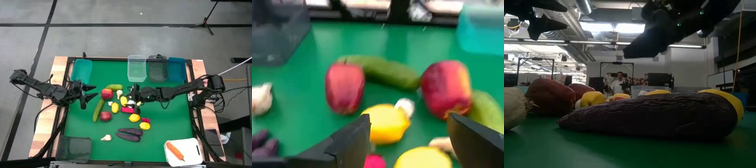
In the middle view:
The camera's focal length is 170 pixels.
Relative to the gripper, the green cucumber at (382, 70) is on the left.
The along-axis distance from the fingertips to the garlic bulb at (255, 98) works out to 5.1 inches.
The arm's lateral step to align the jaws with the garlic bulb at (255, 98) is 8.1 inches left.
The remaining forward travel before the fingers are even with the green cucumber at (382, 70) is 8.0 inches.
